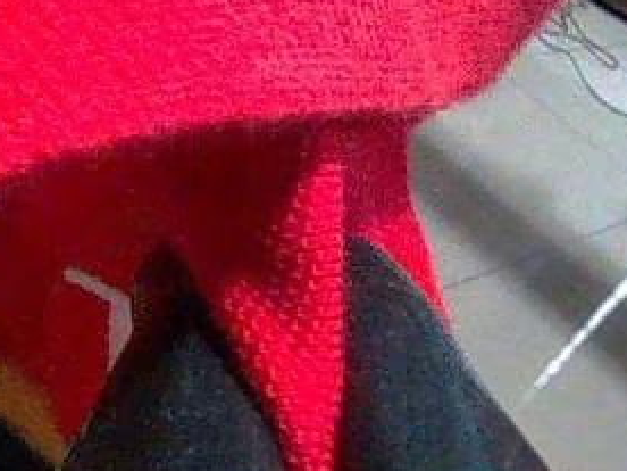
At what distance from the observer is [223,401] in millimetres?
61

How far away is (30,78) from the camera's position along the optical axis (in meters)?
0.058

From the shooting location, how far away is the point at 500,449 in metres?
0.064

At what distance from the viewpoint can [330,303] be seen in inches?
2.64

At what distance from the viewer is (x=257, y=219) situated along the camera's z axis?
0.068 m

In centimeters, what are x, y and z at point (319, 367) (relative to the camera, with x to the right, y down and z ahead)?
(0.0, 0.9, 6.5)

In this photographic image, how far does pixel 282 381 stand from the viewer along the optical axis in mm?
64

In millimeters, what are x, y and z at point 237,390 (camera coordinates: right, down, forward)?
(-5, 10, 63)

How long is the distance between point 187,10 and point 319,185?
0.017 metres

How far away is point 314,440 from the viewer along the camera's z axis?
63 millimetres

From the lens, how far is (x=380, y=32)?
71 millimetres

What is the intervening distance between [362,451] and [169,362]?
0.014m

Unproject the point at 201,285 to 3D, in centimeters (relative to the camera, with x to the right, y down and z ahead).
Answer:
(-0.8, 0.4, 6.7)

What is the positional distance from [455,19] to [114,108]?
0.141ft

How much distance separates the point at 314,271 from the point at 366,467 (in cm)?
1.4

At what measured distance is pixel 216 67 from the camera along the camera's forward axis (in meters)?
0.062
